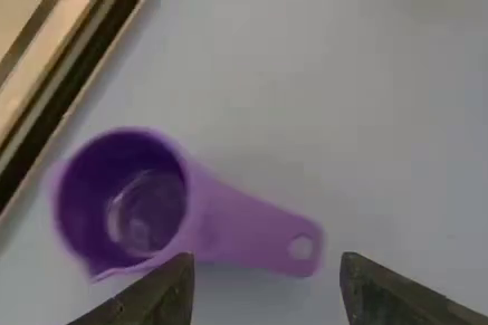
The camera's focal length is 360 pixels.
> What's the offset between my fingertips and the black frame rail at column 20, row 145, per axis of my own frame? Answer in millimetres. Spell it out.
One hundred fifty-four millimetres left; eleven millimetres up; one hundred forty-one millimetres forward.
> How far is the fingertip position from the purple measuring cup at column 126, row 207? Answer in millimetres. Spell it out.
One hundred twenty-five millimetres.
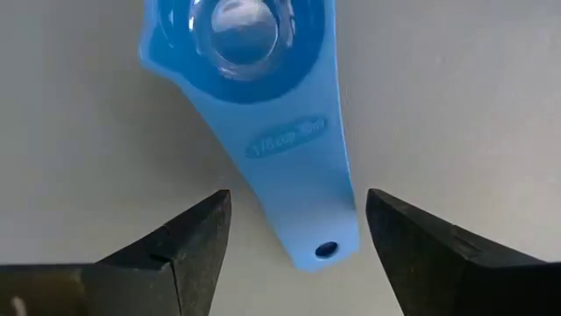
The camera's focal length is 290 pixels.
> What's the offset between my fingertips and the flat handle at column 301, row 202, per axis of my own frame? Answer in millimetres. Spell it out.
Three millimetres left; four millimetres up; three millimetres back.
